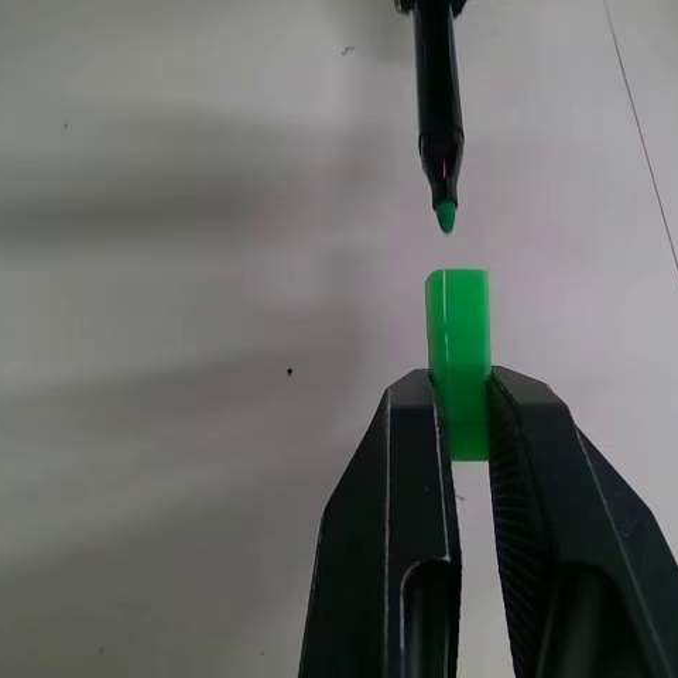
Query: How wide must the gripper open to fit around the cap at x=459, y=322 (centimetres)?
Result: 1.0
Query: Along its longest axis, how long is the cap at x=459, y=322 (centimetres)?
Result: 3.3
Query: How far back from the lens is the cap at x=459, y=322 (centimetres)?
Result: 9.5
